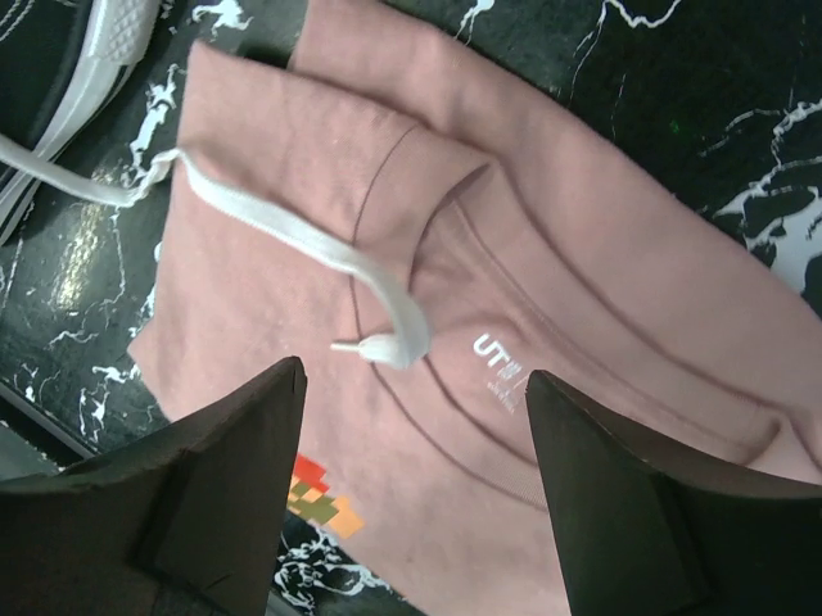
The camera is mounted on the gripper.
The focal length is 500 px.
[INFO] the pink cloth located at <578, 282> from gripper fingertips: 7.2cm
